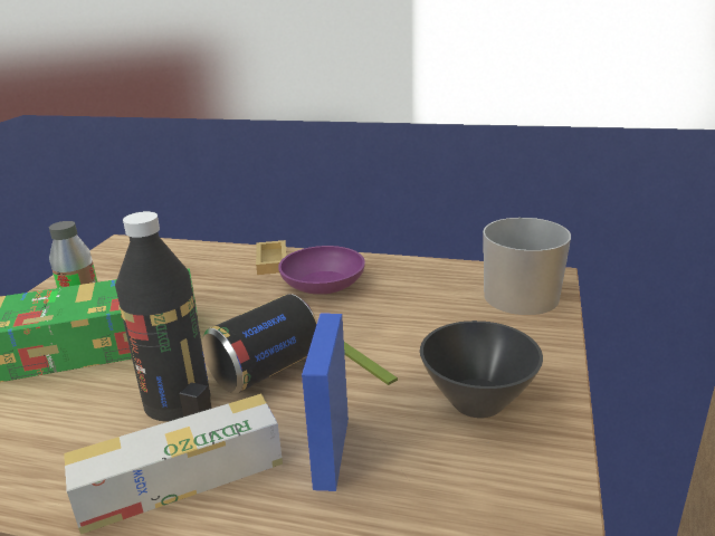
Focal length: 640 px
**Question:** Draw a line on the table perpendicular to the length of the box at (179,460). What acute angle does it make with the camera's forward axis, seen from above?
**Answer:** Roughly 25°.

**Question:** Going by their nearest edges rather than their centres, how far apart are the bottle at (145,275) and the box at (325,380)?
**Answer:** Roughly 130 mm.

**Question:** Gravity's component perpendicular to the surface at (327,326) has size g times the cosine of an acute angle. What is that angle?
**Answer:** Roughly 0°.

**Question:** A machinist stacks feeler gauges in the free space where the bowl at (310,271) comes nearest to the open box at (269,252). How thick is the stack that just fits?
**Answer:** Roughly 11 mm.

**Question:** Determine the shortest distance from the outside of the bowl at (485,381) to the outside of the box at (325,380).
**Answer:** Roughly 74 mm.

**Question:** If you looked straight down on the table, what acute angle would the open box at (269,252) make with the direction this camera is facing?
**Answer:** Roughly 7°.

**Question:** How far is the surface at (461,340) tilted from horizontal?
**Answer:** Roughly 64°.

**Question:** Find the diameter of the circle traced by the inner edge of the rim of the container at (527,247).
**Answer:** Roughly 103 mm.

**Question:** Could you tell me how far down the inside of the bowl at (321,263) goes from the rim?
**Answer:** Roughly 29 mm.

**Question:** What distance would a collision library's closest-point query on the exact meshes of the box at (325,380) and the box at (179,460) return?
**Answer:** Roughly 32 mm.

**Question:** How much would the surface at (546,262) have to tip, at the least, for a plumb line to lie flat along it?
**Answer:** Roughly 3°.

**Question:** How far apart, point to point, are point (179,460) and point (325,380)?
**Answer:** Roughly 146 mm.

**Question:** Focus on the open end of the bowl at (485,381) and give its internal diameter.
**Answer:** Roughly 111 mm.

